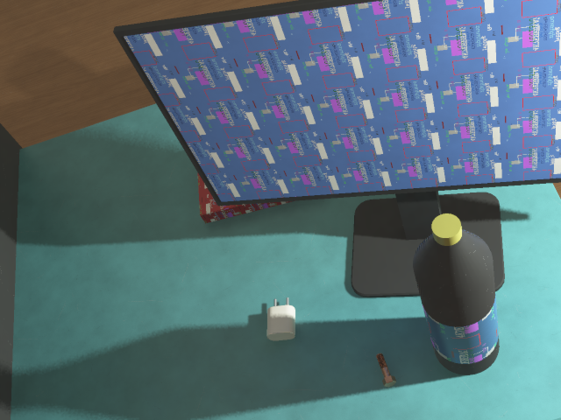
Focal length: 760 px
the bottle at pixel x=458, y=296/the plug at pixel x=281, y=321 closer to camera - The bottle.
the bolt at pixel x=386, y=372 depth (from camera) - 41 inches.
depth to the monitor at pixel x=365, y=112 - 35 inches.
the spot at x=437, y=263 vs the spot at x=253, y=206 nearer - The spot at x=437, y=263.
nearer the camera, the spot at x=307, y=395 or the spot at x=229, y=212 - The spot at x=307, y=395.
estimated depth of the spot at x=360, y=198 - 48 inches.
